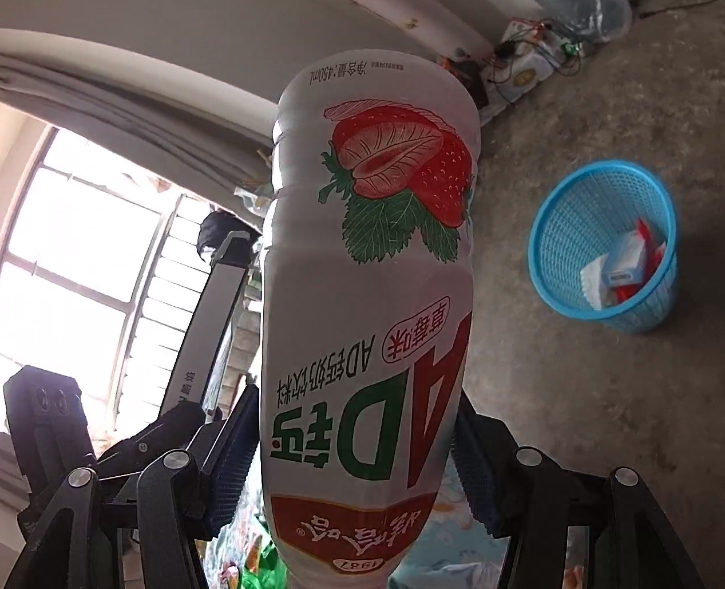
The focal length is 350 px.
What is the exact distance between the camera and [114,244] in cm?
211.9

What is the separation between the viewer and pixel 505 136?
956mm

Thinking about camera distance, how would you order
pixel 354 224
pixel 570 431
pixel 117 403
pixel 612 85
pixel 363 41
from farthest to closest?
pixel 117 403 → pixel 363 41 → pixel 612 85 → pixel 570 431 → pixel 354 224

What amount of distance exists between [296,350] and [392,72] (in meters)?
0.079

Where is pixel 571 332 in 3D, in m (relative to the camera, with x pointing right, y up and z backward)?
(0.404, -0.072, -0.591)

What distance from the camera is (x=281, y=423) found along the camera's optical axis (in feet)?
0.270

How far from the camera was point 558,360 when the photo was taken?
597 millimetres

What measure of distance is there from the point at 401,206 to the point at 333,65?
48 mm

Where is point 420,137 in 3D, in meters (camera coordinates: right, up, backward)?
(0.015, 0.041, -0.085)

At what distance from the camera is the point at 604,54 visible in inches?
25.03

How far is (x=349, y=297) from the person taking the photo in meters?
0.080

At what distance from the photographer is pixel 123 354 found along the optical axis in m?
2.020

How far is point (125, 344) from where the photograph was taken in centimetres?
202.8

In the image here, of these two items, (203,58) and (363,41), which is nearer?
(203,58)

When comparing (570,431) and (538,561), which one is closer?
(538,561)

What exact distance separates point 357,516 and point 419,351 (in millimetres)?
47

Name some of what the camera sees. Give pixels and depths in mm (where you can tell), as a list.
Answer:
- strawberry drink bottle [369, 328]: 79 mm
- concrete floor [603, 414]: 471 mm
- blue basket [655, 293]

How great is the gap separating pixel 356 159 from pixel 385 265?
0.092ft
